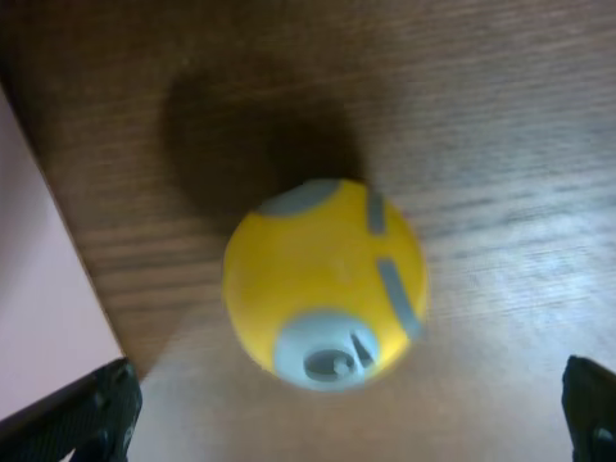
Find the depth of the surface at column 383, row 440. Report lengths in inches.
7.7 in
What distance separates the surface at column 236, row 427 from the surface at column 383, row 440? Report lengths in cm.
6.9 cm
